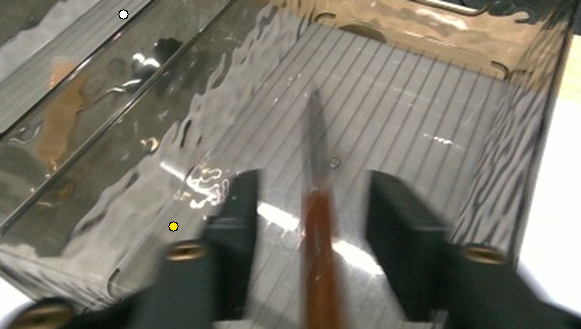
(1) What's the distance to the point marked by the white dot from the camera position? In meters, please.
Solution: 0.292 m
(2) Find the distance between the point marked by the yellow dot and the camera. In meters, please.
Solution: 0.192 m
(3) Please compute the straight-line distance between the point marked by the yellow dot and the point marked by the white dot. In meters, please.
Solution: 0.210 m
